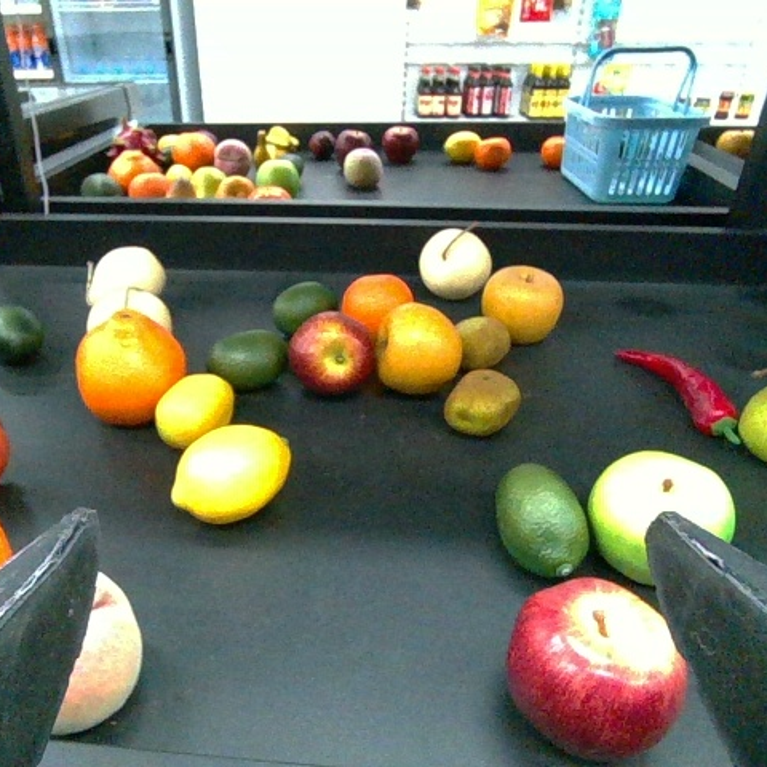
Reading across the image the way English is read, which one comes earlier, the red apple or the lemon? the lemon
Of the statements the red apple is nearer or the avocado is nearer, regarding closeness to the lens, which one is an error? the avocado is nearer
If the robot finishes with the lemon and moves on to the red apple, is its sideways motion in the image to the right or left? right
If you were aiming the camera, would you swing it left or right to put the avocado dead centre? right
